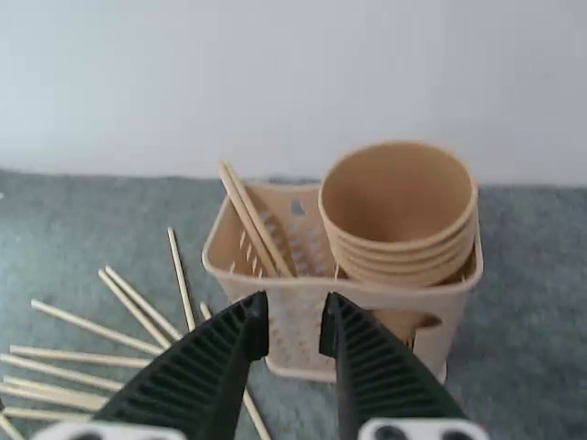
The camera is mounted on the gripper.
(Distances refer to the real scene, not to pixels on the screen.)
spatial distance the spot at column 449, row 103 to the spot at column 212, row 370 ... 37.2 cm
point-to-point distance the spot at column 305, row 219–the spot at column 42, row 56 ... 36.3 cm
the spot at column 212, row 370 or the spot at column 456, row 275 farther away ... the spot at column 456, row 275
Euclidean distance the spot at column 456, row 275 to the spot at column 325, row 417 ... 16.8 cm
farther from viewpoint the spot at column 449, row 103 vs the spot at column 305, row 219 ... the spot at column 449, row 103
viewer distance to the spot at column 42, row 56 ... 45.5 cm
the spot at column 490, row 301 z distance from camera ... 35.7 cm
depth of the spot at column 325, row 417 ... 31.9 cm
